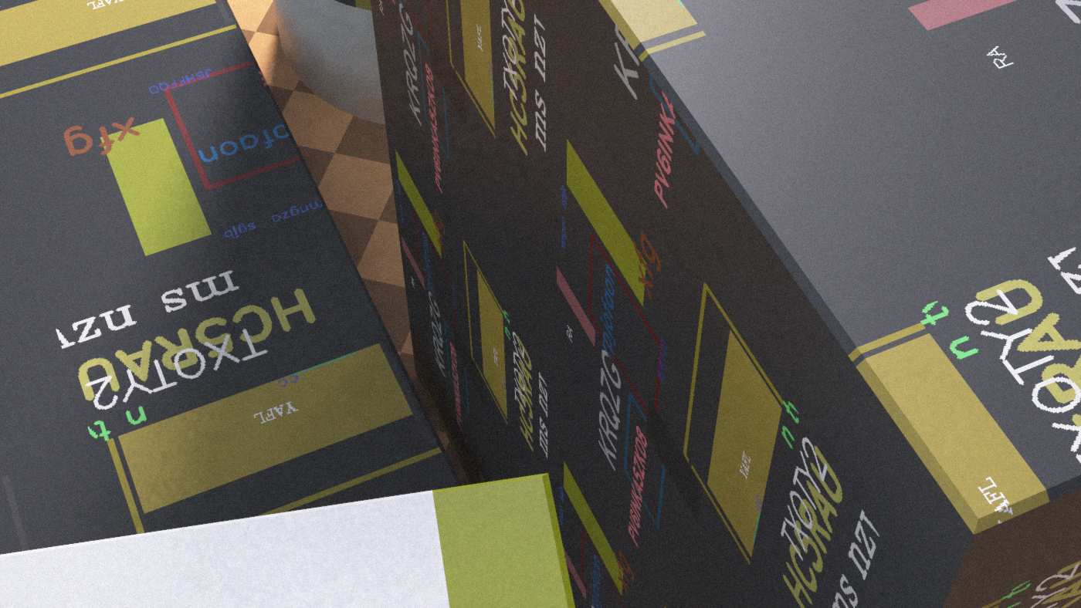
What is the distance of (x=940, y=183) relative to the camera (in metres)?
0.154

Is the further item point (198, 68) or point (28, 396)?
point (198, 68)

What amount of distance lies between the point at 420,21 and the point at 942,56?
106 millimetres

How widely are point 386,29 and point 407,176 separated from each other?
0.035 meters

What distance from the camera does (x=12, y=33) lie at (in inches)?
15.86

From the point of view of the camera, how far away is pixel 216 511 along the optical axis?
318 millimetres

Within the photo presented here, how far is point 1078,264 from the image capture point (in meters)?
0.148

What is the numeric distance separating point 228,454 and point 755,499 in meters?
0.172

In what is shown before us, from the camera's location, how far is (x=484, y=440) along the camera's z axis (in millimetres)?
318

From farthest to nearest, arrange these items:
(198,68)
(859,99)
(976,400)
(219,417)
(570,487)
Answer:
(198,68) > (219,417) > (570,487) > (859,99) > (976,400)

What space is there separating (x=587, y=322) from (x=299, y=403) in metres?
0.130

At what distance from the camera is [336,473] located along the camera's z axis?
1.060 ft

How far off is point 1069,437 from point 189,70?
0.298 meters

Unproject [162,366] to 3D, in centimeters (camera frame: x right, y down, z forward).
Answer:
(-8.1, 1.3, 34.0)

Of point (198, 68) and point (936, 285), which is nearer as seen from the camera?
point (936, 285)

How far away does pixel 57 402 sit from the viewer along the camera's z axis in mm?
334

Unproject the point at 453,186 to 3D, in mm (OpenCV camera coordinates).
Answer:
(-15, -20, 267)

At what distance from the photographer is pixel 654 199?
177mm

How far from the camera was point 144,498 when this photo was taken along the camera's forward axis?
320 millimetres

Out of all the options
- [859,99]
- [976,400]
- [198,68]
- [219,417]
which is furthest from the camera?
[198,68]

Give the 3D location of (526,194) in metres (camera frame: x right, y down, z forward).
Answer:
(-0.002, -0.016, 0.226)

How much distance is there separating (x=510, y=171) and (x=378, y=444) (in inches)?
4.43

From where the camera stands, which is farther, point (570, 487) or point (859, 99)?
point (570, 487)
